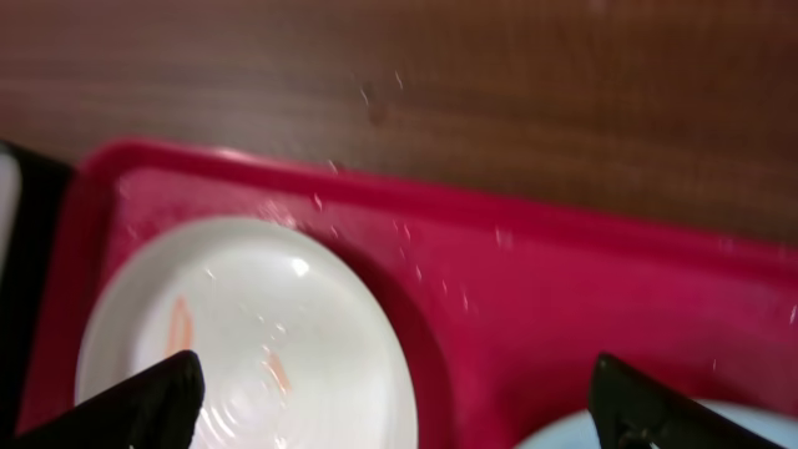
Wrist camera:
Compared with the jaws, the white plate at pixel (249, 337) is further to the left in the image.
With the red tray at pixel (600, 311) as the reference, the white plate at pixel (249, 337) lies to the left in the picture.
